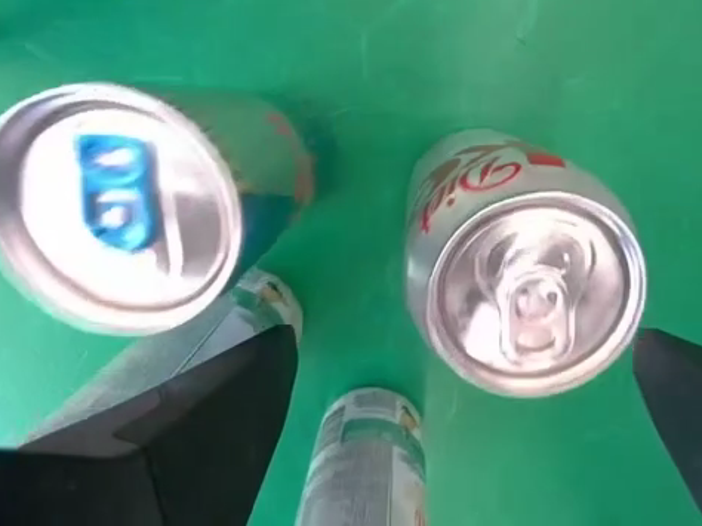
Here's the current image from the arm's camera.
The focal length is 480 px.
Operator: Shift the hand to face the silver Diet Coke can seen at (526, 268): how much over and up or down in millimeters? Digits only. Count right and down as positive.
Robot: +20, -6
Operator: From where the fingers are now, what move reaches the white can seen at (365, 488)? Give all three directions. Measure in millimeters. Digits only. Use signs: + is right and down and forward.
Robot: -34, +97, +55
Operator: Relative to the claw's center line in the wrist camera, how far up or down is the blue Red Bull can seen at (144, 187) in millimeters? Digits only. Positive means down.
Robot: -37
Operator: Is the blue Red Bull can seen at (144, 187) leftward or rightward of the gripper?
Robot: left
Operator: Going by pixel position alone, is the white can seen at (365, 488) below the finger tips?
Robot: yes
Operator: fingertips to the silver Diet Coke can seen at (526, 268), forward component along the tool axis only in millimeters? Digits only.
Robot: 35
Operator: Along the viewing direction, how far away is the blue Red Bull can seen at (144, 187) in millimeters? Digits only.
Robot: 96
